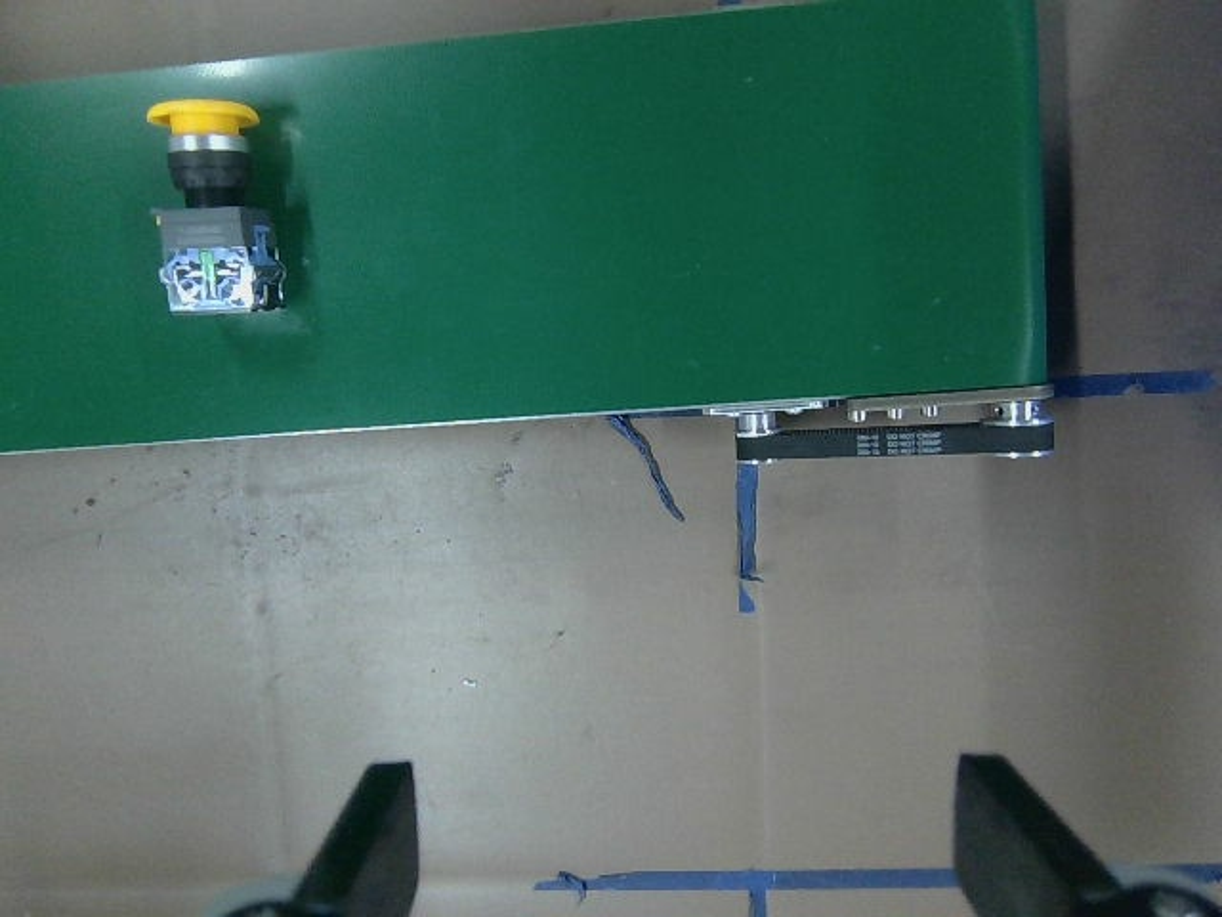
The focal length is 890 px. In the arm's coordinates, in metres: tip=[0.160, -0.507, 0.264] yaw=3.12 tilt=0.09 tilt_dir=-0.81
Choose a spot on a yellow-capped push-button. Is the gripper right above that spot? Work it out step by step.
Yellow-capped push-button: pixel (188, 115)
Going straight down, the gripper lands at: (678, 551)
Error right in the picture ≈ -0.182 m
Error up in the picture ≈ 0.185 m
Picture right, in the arm's axes = (cos(yaw), sin(yaw)) = (cos(3.12), sin(3.12)) = (-1.000, 0.022)
Picture up, in the arm's axes = (-sin(yaw), cos(yaw)) = (-0.022, -1.000)
Move = error right × picture right + error up × picture up = -0.182 × (-1.000, 0.022) + 0.185 × (-0.022, -1.000) = (0.178, -0.189) m
New position = tip + move = (0.160, -0.507) + (0.178, -0.189) = (0.338, -0.696) m
Distance to move = √(0.178² + (-0.189)²) = 0.260 m
Lined up (within 0.02 m)? 0.260 ≥ 0.02, so no
